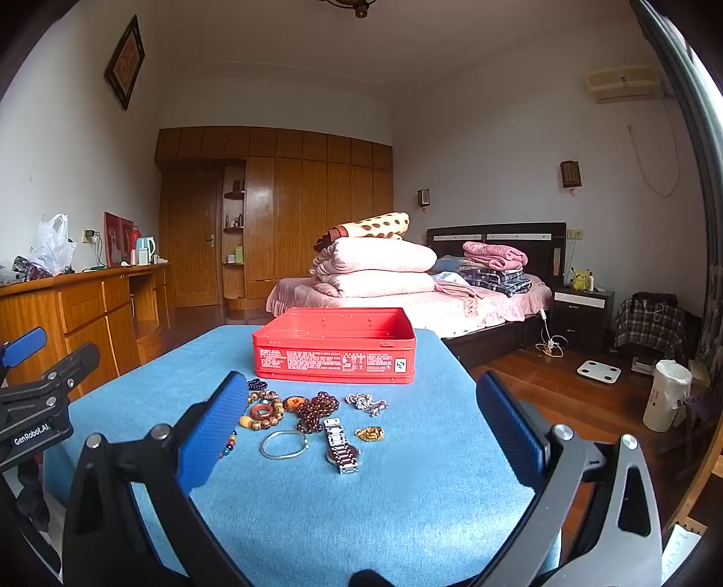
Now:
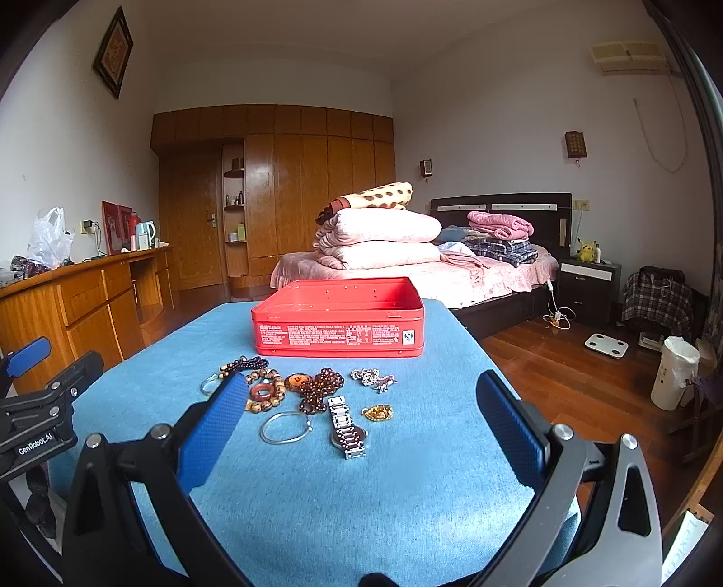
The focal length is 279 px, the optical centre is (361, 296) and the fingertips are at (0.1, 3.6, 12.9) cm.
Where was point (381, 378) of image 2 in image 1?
[373, 403]
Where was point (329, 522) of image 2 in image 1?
[324, 529]
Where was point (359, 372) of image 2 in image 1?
[354, 397]
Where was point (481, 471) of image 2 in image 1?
[464, 487]
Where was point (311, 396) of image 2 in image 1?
[308, 417]
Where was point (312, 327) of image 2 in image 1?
[309, 353]
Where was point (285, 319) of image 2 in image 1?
[284, 345]
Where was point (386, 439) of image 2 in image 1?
[377, 457]
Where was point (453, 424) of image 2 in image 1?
[440, 445]
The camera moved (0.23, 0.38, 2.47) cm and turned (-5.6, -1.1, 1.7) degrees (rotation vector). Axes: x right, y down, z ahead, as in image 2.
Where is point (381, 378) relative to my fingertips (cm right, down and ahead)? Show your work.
In image 1: (373, 403)
Lens distortion: small
Corrected for the turn = (373, 403) rotated by (5.6, 1.1, -1.7) degrees = (381, 372)
Parallax in y = 372 - 378 = -6 px, too small to triangulate
Estimated depth ≈ 32.1 cm
Right of the camera ≈ 2.3 cm
Down from the camera ≈ 9.7 cm
From the fingertips = (right, down, depth) - fingertips = (2.3, 9.7, 32.1) - (0.1, 3.6, 12.9) = (2.2, 6.1, 19.2) cm
Would closing now pinch that exact spot? no
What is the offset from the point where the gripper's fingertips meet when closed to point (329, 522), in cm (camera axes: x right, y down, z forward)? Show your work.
In image 1: (324, 529)
Lens distortion: too large to triangulate
Estimated depth ≈ 13.8 cm
Right of the camera ≈ -2.1 cm
Down from the camera ≈ 14.9 cm
From the fingertips = (right, down, depth) - fingertips = (-2.1, 14.9, 13.8) - (0.1, 3.6, 12.9) = (-2.2, 11.3, 0.9) cm
Would closing now pinch that exact spot? no
